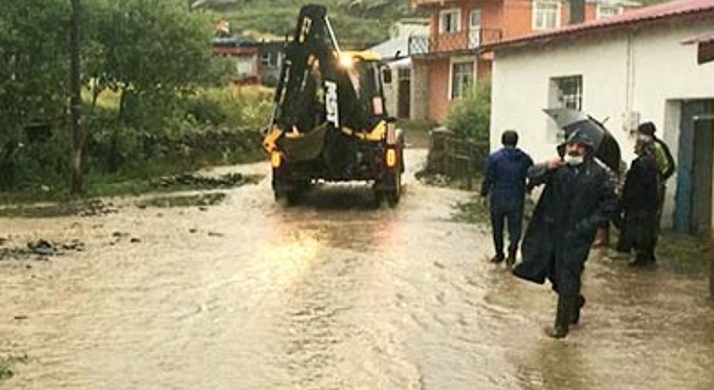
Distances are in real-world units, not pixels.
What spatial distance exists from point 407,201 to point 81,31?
10.4 metres

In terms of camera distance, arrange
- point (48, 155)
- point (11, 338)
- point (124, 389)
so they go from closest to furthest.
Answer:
point (124, 389)
point (11, 338)
point (48, 155)

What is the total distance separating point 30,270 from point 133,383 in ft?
20.4

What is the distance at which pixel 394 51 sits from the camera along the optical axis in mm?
52537

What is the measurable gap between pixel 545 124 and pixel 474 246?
18.9 ft

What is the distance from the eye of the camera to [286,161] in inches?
776

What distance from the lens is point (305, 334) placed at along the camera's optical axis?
942cm

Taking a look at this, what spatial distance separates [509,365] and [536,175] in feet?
6.43

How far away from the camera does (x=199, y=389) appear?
24.5ft

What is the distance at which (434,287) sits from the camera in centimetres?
1202

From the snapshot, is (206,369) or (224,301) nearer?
(206,369)

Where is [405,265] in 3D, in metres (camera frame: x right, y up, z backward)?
(0.62, -0.90, -13.59)

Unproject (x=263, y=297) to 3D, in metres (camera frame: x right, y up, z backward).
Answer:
(-1.01, -1.11, -11.28)

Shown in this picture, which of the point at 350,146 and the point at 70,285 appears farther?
the point at 350,146

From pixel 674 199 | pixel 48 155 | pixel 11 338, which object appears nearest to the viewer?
pixel 11 338

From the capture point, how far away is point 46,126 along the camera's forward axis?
2636 cm

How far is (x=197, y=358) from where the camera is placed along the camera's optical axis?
27.8 feet

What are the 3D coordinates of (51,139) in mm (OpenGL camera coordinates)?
(-7925, 1443, -26727)

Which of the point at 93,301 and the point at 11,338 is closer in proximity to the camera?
the point at 11,338

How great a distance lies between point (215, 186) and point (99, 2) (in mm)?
6096

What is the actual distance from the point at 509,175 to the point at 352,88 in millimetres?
6988

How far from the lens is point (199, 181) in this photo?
27873 millimetres

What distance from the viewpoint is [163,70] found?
2883 centimetres
